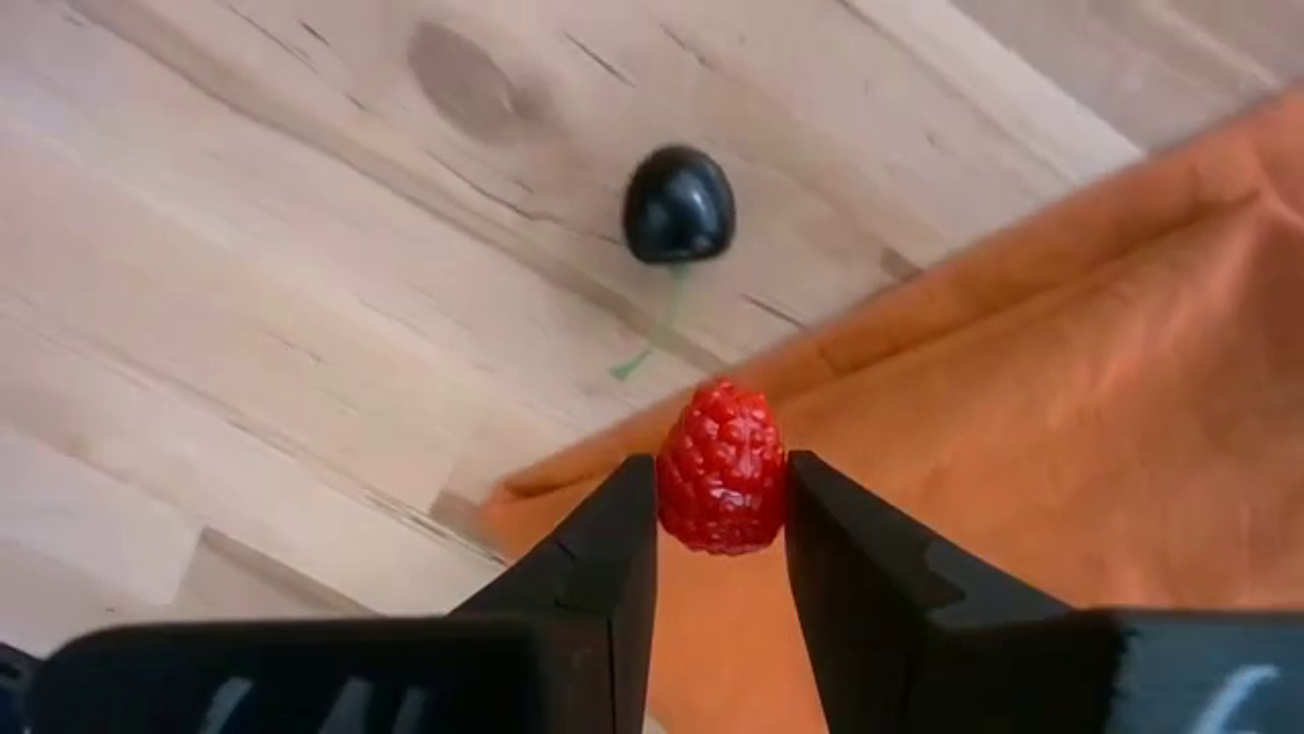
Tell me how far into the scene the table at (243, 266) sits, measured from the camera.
The table has a depth from the camera of 163 mm.
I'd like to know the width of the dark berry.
Side to side, the width of the dark berry is about 23 mm.
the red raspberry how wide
From the image, the width of the red raspberry is estimated at 19 mm.
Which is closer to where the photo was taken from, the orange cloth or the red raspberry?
When the orange cloth and the red raspberry are compared by distance to the camera, the closer is the red raspberry.
